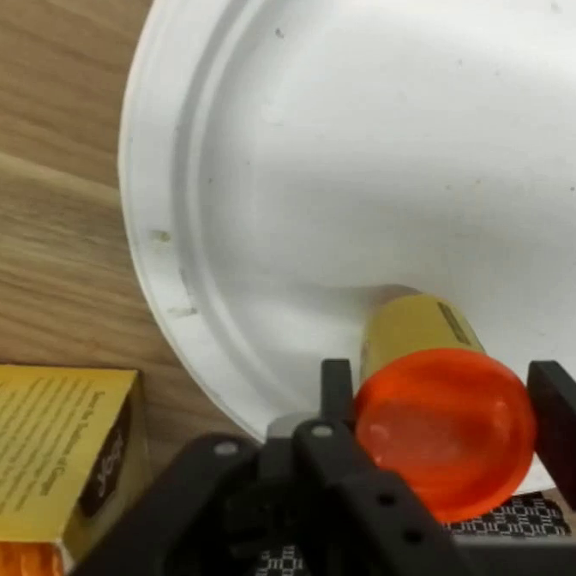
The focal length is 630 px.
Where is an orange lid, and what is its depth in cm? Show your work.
Position in the image: (445, 414)
Edge pixels: (387, 365), (518, 485)
Apparent size = sqrt((518 - 387)^2 + (485 - 365)^2) = 178 px
True size: about 4.5 cm
Distance = focal length * true size / apparent size = 630 * 4.5 / 178 = 15.9 cm
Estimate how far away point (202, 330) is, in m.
0.20
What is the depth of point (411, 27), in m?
0.18
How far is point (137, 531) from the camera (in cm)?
9.5
